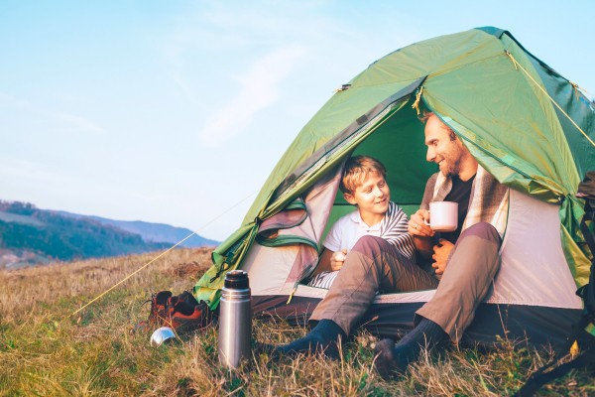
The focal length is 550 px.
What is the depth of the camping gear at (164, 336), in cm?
307.8
